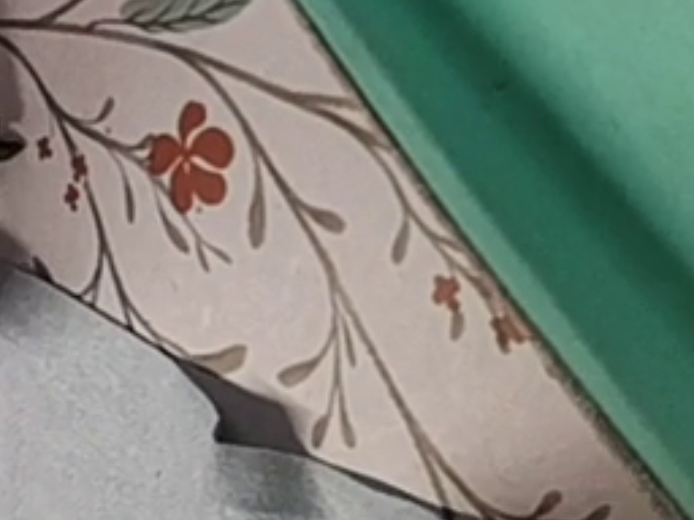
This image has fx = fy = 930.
For this image, determine the depth of the surface at <9, 177>. About 0.151 metres.
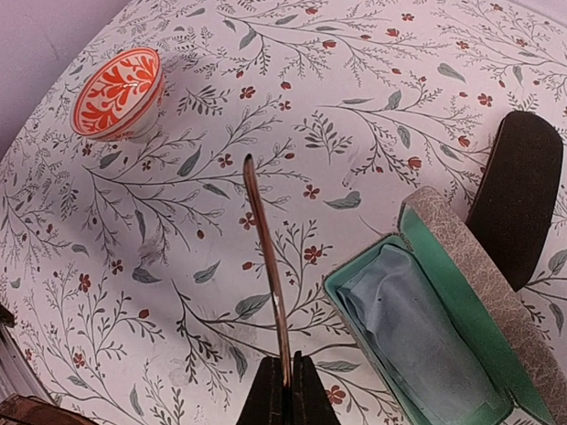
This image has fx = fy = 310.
For this image, determine the depth of the surface at <358, 98>. About 0.267 metres.
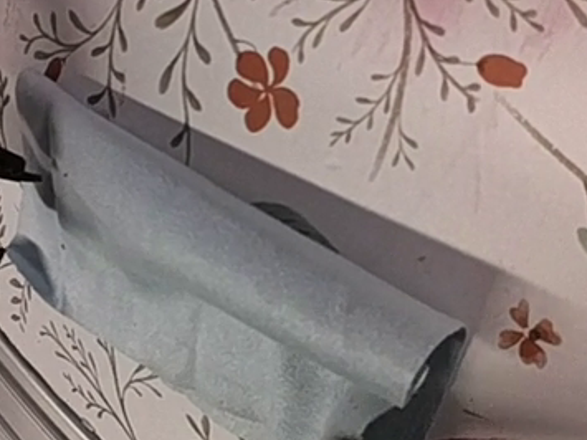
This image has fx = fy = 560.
For this image, determine the depth of the surface at <171, 14>. About 0.123 metres.
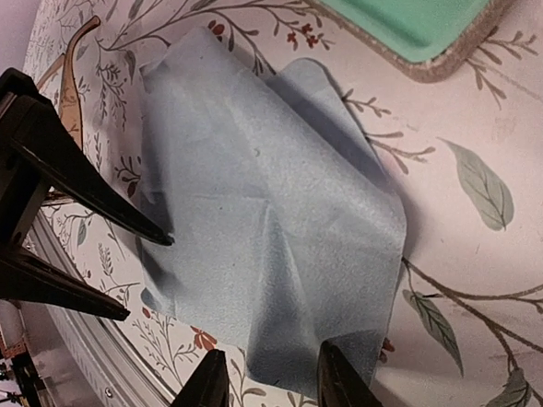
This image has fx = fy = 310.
For this image, determine the depth of the surface at <210, 374>. About 0.076 metres.
